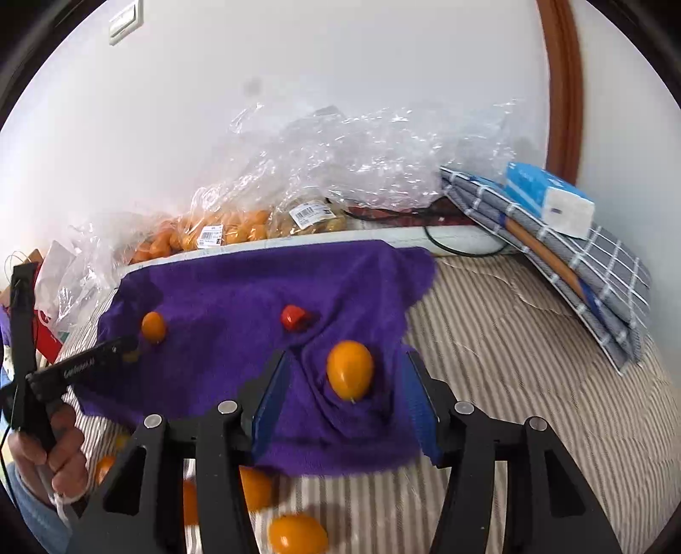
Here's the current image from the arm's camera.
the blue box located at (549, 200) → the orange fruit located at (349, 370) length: 293 millimetres
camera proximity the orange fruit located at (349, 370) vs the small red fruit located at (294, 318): the orange fruit
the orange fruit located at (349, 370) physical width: 33 millimetres
